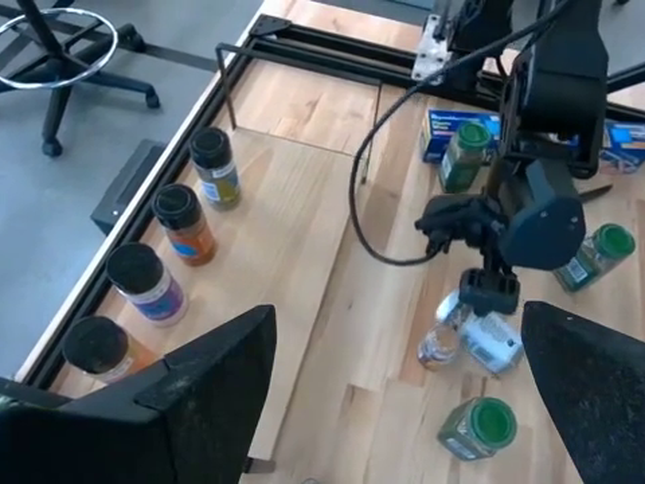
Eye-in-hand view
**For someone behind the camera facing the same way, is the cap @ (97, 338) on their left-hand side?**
Yes

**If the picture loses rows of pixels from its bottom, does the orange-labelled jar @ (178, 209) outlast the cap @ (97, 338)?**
Yes

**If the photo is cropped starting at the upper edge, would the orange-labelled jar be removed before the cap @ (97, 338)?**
Yes

